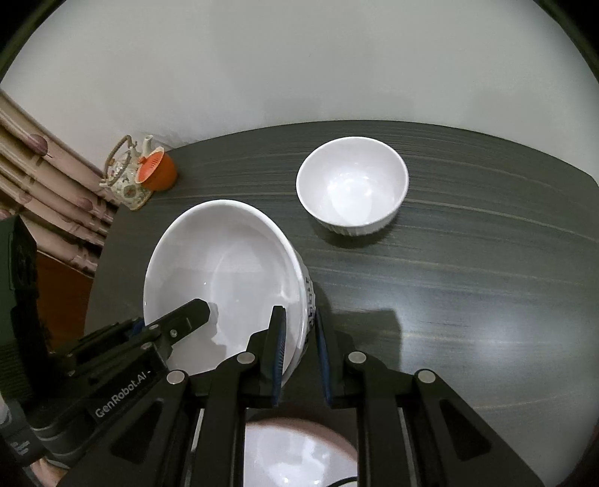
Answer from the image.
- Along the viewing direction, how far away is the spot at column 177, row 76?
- It's 0.27 m away.
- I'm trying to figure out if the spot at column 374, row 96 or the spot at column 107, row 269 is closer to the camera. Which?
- Pretty sure it's the spot at column 374, row 96.
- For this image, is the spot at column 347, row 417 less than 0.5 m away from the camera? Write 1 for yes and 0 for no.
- 1
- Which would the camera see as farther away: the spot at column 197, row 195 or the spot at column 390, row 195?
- The spot at column 197, row 195, it's more distant.
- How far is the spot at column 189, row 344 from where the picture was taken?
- 0.16 m or so.
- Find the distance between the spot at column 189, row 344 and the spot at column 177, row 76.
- About 0.42 m.
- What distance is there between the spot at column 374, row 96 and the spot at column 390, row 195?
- The distance is about 0.16 m.
